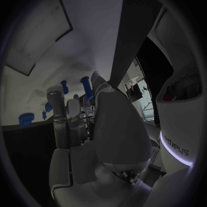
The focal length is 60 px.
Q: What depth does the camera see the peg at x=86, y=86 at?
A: about 12.4 centimeters
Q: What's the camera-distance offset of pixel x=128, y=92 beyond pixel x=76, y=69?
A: about 146.8 centimeters
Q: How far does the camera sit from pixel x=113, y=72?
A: about 19.4 centimeters
